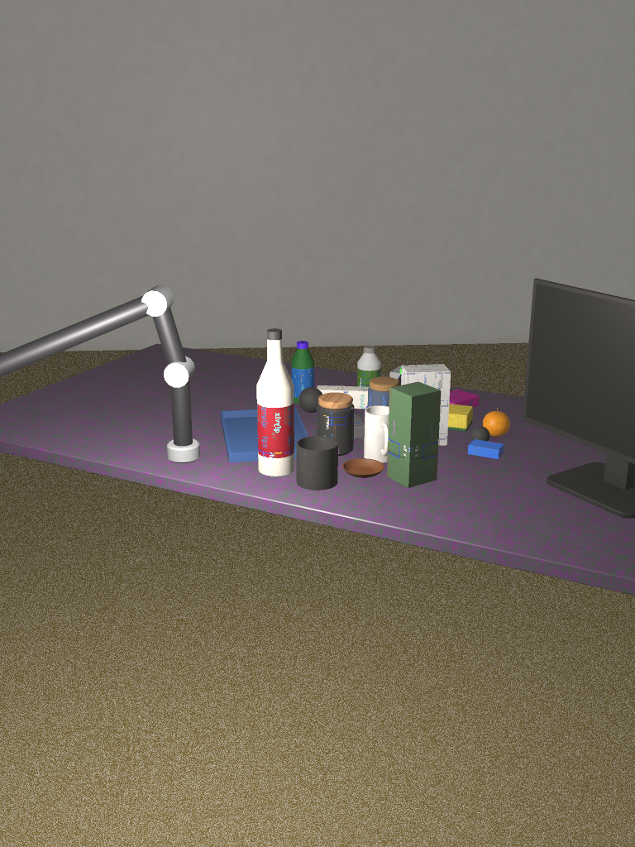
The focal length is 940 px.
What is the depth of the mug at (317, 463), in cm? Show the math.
Actual size ≈ 8.1 cm
Opposite edges: (297, 463), (337, 463)
Apparent size = 337 - 297 = 40 px
Depth = focal length · actual size / apparent size = 940 · 8.1 / 40 = 190.3 cm
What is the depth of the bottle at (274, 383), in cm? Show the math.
Actual size ≈ 30.7 cm
Opposite edges: (273, 328), (276, 475)
Apparent size = √((276 - 273)² + (475 - 328)²) = 147 px
Depth = focal length · actual size / apparent size = 940 · 30.7 / 147 = 196.3 cm
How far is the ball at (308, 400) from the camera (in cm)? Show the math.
Actual size ≈ 5.9 cm
Opposite edges: (305, 410), (313, 387)
Apparent size = √((313 - 305)² + (410 - 387)²) = 24 px
Depth = focal length · actual size / apparent size = 940 · 5.9 / 24 = 231.1 cm
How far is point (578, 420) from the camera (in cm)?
191.1
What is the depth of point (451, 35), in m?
5.073
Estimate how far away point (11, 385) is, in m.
4.885
